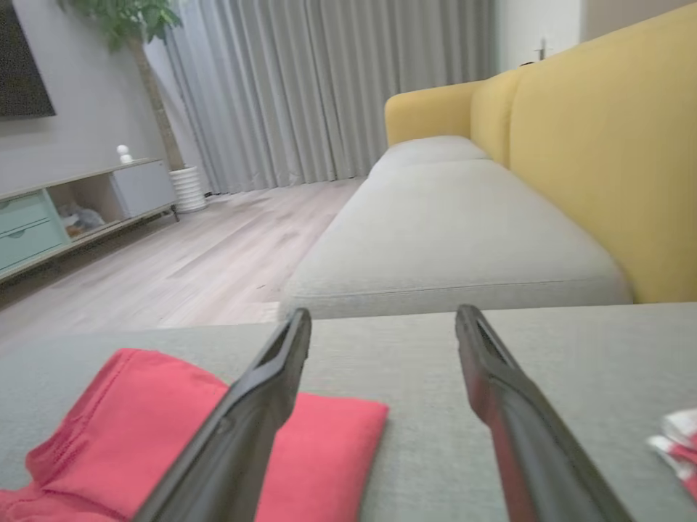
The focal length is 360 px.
depth to the point at (201, 172)	13 feet.
the point at (291, 173) to the point at (203, 77) straight line	4 feet.
lens-to-point at (144, 84) distance	11 feet.
